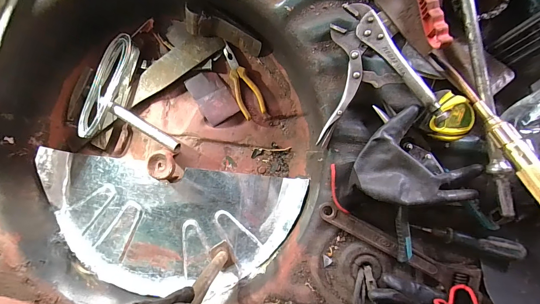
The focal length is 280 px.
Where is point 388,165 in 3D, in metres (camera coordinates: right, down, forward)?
(0.168, 0.020, 0.402)

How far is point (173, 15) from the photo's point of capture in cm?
58.7

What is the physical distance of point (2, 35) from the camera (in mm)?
501

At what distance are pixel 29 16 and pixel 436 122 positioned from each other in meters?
0.680

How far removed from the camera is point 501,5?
15.17 inches

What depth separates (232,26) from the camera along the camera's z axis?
21.30 inches

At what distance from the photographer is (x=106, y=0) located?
534 millimetres

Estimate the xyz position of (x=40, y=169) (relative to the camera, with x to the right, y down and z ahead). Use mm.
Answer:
(-486, 37, 600)

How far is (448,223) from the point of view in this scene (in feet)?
1.432

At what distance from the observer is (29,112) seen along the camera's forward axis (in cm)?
57.6

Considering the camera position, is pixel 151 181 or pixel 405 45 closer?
pixel 405 45

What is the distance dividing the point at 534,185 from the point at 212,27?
55.4 cm

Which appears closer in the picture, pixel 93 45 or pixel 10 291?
pixel 10 291

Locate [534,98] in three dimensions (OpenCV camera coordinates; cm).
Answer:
(34.9, -7.1, 37.4)

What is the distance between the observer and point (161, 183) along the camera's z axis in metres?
0.587

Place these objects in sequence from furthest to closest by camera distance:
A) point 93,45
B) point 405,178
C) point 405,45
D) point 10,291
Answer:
point 93,45, point 10,291, point 405,45, point 405,178

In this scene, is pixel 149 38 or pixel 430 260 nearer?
pixel 430 260

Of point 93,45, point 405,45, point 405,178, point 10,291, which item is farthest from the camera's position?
point 93,45

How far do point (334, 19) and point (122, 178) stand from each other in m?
0.514

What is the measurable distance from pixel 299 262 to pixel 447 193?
0.239 metres

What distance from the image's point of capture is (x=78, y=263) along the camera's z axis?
22.76 inches

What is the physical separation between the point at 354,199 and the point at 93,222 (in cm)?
54.1

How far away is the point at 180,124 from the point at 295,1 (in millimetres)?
322
